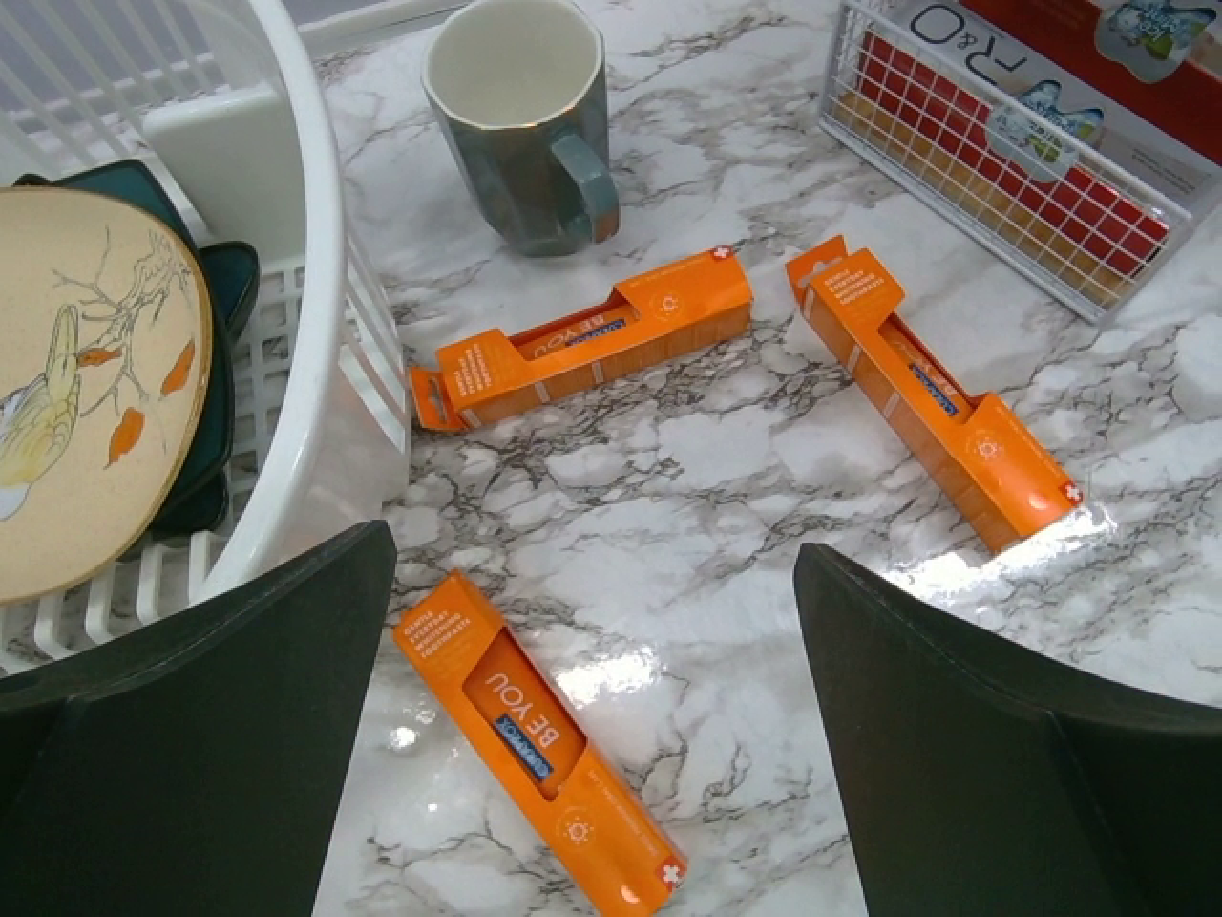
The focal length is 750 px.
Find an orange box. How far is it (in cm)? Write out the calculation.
Position in the image: (625, 864)
Endpoints: (500, 782), (578, 724)
Size in pixels = √((578 - 500)² + (782 - 724)²) = 97 px
Real size ≈ 4.1 cm
Distance from the camera = focal length · real size / size in pixels = 750 · 4.1 / 97 = 31.7 cm
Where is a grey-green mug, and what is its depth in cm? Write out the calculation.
Position in the image: (516, 67)
Endpoints: (445, 134), (606, 119)
Size in pixels = √((606 - 445)² + (134 - 119)²) = 162 px
Real size ≈ 7.4 cm
Distance from the camera = focal length · real size / size in pixels = 750 · 7.4 / 162 = 34.3 cm
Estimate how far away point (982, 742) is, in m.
0.07
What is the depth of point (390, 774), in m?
0.34
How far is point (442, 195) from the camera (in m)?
0.45
